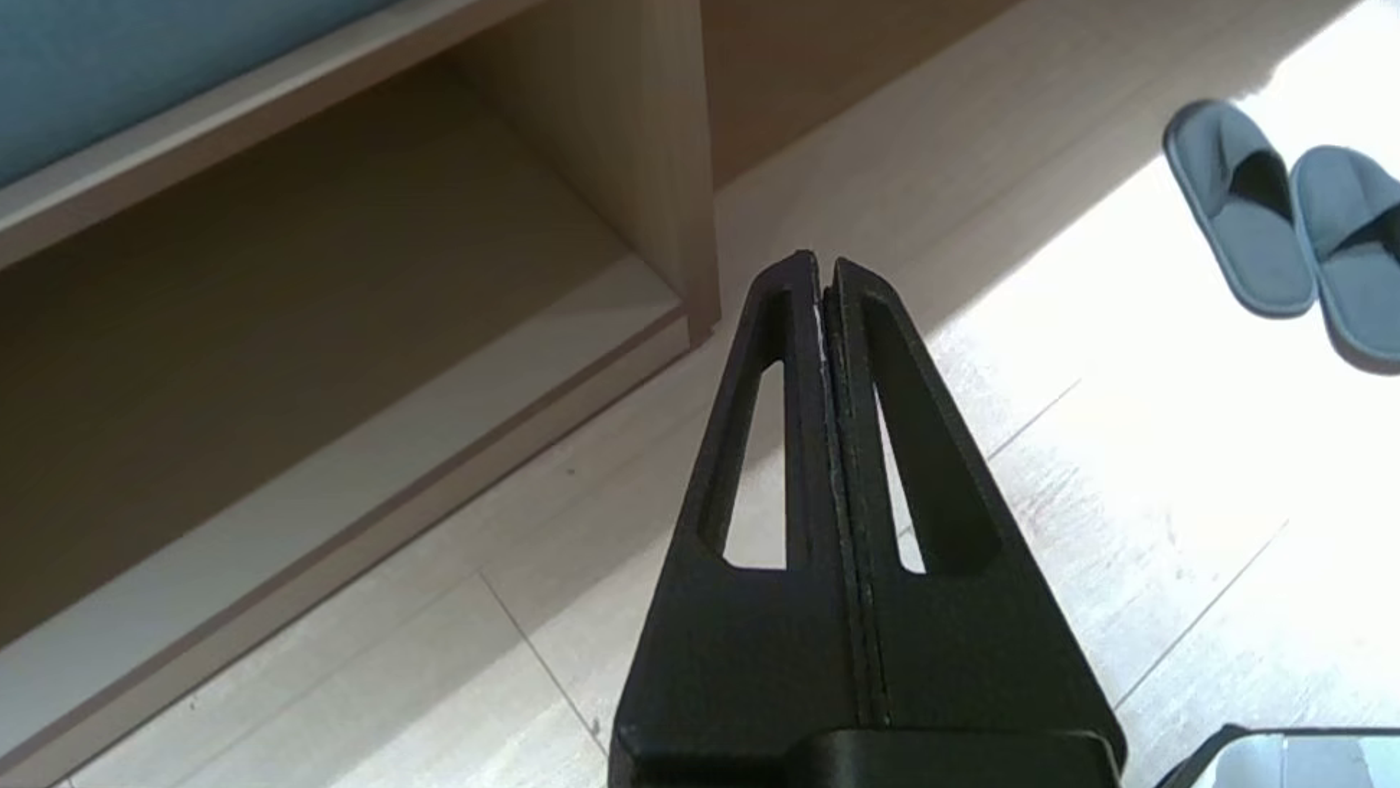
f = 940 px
* **the slipper at (1226, 162) grip opening:** 9.0 cm
* **depth at the slipper at (1226, 162):** 93.3 cm
